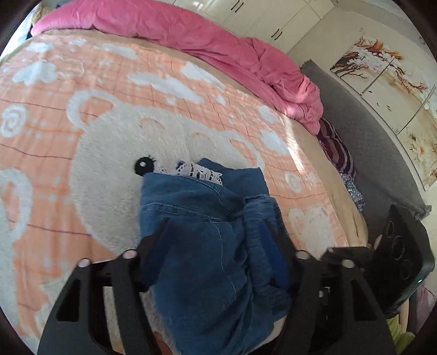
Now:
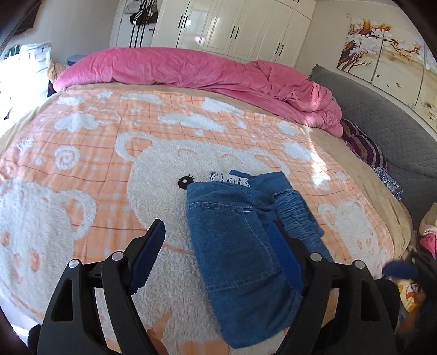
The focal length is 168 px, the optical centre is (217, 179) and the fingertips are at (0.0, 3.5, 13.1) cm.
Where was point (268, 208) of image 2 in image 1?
[236, 214]
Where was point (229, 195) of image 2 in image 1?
[195, 198]
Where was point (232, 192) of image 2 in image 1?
[201, 194]
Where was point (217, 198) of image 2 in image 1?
[180, 201]
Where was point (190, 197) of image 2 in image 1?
[147, 193]
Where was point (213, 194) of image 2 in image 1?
[176, 196]
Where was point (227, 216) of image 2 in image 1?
[190, 224]
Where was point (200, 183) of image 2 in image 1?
[161, 175]
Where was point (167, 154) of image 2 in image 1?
[127, 124]
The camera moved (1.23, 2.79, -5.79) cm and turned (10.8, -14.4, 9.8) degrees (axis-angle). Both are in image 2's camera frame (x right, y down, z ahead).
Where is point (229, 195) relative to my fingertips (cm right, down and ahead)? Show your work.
In image 1: (195, 198)
Lens distortion: small
Without the rotation = (195, 198) rotated by (-10.8, 14.4, -9.8) degrees = (244, 231)
Disparity in y = 231 - 195 = 36 px
Pixels from centre = 231 - 179 = 52 px
Depth = (focal length * move down - pixels from centre * move ahead) / disparity = (168 * 2.79 - 52 * (-5.79)) / 36 = (468.72 - (-301.08)) / 36 = 769.8 / 36 = 21.4 cm
Right of the camera = (x - centre x) * depth / focal length = (229 - 217) * 21.4 / 168 = 1.5 cm
Down from the camera = (y - centre y) * depth / focal length = (195 - 179) * 21.4 / 168 = 2.0 cm
Offset = (right, down, depth) - fingertips = (1.5, 2.0, 21.4) - (0.0, 3.5, 13.1) = (1.5, -1.5, 8.3) cm
Between the fingers? no
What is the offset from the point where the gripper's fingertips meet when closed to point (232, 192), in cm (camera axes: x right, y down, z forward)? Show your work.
In image 1: (201, 194)
Lens distortion: small
Without the rotation = (201, 194) rotated by (-10.8, 14.4, -9.8) degrees = (249, 226)
Disparity in y = 226 - 192 = 34 px
Pixels from centre = 226 - 179 = 47 px
Depth = (focal length * move down - pixels from centre * move ahead) / disparity = (168 * 2.79 - 47 * (-5.79)) / 34 = (468.72 - (-272.13)) / 34 = 740.85 / 34 = 21.8 cm
Right of the camera = (x - centre x) * depth / focal length = (232 - 217) * 21.8 / 168 = 1.9 cm
Down from the camera = (y - centre y) * depth / focal length = (192 - 179) * 21.8 / 168 = 1.7 cm
Offset = (right, down, depth) - fingertips = (1.9, 1.7, 21.8) - (0.0, 3.5, 13.1) = (1.9, -1.8, 8.7) cm
Between the fingers? no
